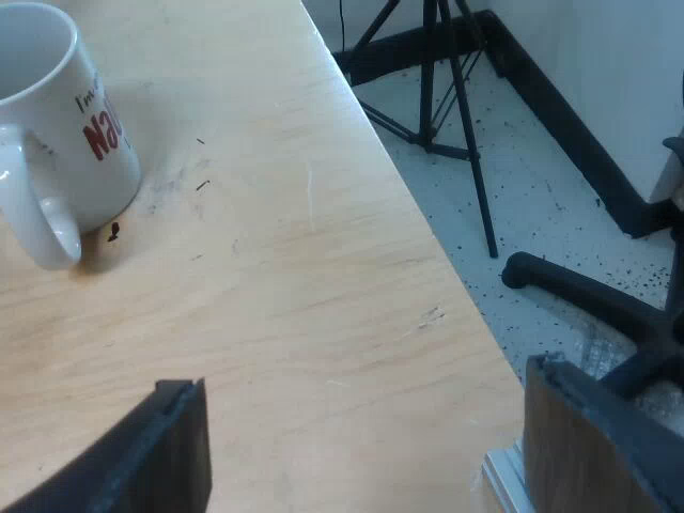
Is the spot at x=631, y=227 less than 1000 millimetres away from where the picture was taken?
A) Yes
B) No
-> B
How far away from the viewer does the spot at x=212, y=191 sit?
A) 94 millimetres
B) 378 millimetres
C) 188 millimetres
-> B
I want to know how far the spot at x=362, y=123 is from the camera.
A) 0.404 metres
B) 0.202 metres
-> A
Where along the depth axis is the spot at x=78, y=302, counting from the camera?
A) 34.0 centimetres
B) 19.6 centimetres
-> A
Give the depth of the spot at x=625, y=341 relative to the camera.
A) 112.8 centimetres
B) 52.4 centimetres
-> A
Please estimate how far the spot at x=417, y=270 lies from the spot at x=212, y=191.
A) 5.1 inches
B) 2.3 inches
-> A
